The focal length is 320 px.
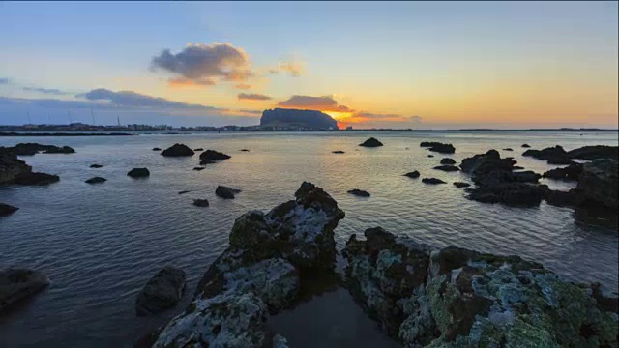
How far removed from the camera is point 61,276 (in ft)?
67.8

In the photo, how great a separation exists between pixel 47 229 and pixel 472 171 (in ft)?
239

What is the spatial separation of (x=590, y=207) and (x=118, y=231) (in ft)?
181

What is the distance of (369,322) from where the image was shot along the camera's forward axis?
1634 centimetres

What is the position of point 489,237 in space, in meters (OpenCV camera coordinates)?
(16.40, 5.76, 29.36)

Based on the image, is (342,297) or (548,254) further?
(548,254)

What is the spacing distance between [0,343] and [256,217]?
1329 centimetres

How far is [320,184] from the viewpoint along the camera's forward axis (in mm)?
56250

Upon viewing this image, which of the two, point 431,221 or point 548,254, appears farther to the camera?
point 431,221

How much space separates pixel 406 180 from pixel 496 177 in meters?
14.8

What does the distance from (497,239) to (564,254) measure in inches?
187

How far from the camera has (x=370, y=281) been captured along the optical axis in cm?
1858

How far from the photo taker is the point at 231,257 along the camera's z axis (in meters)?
19.4

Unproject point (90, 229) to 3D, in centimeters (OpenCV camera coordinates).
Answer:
(-2015, 512, 2970)

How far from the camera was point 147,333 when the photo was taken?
601 inches

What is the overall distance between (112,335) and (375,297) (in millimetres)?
13069

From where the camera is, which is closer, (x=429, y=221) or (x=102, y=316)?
(x=102, y=316)

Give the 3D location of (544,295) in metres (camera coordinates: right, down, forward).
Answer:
(7.46, 3.86, 10.27)

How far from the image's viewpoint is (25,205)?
38.5 m

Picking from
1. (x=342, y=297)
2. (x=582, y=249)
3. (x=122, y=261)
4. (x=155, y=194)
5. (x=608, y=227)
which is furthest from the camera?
(x=155, y=194)

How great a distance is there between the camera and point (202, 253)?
2467cm

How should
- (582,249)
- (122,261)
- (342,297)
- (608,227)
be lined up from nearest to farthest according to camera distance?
(342,297) → (122,261) → (582,249) → (608,227)

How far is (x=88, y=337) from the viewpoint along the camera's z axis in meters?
15.1
